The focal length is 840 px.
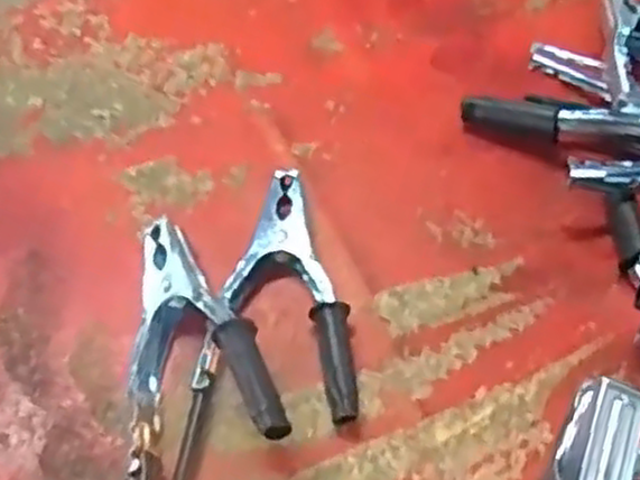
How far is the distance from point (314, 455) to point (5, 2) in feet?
1.240

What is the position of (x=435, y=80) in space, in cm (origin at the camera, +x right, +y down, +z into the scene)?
(7.7, -10.6, 55.9)

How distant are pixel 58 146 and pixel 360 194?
7.41 inches

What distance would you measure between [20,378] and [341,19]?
0.316 meters

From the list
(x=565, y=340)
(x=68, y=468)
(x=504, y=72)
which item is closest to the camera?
(x=68, y=468)

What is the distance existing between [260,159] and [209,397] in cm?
15.7

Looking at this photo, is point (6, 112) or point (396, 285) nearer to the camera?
point (396, 285)

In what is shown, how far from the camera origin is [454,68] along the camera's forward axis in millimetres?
566

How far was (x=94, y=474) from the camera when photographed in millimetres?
419

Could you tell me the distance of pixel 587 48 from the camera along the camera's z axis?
0.583m

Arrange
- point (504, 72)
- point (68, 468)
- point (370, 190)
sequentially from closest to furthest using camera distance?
point (68, 468), point (370, 190), point (504, 72)

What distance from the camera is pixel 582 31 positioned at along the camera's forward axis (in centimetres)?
58.9

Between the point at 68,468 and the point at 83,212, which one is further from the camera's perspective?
the point at 83,212

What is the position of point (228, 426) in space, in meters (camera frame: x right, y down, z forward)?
(-0.047, 0.095, 0.428)

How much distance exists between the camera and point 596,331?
0.464 m

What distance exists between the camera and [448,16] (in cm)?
59.1

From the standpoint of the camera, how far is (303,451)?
0.424 m

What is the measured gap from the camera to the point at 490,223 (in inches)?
19.79

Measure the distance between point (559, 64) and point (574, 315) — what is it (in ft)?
0.616

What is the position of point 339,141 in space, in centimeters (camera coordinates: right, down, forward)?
(1.2, -6.2, 53.0)

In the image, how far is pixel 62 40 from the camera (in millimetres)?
567

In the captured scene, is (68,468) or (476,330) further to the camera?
(476,330)
